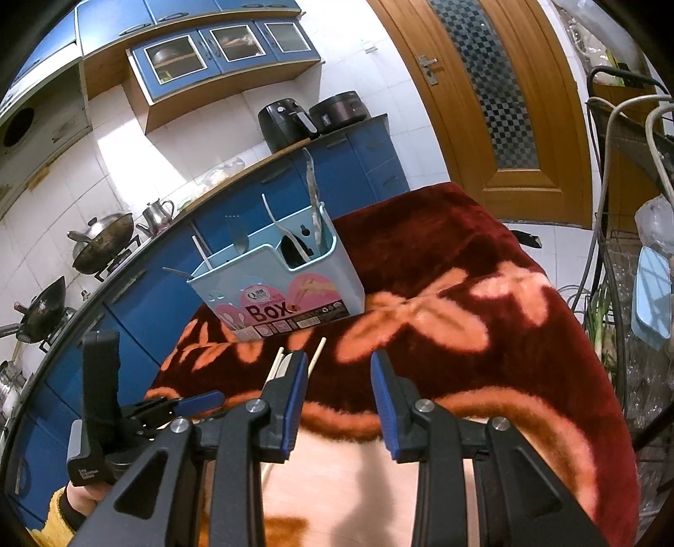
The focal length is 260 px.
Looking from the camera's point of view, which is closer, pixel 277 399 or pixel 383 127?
pixel 277 399

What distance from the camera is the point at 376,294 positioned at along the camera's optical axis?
311 mm

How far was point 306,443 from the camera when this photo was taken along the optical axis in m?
0.173

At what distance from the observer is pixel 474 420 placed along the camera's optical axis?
133 millimetres

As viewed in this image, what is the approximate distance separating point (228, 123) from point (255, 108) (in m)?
0.210

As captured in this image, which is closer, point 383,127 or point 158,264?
point 158,264

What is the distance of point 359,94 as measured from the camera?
122.4cm

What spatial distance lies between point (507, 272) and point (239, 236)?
11.92 inches

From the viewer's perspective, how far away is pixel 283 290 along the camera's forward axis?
0.263 meters

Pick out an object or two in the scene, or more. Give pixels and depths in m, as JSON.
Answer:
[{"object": "wooden door", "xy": [497, 97], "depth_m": 0.801}, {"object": "dark rice cooker", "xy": [339, 107], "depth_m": 1.143}, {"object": "black air fryer", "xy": [280, 122], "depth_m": 1.045}, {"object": "curved counter", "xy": [236, 177], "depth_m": 0.752}, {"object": "steel kettle", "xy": [158, 211], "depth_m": 0.906}]

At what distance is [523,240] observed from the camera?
1064mm

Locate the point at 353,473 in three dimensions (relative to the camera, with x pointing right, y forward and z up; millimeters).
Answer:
(10, 140, -120)

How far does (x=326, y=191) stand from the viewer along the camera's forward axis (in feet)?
3.492

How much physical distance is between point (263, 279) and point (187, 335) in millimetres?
300

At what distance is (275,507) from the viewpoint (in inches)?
5.30

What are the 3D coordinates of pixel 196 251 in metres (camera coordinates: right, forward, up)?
(-0.445, 0.721, 0.127)

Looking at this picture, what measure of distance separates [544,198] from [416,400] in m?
1.483

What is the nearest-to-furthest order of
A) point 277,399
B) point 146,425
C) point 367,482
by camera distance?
point 277,399 → point 367,482 → point 146,425
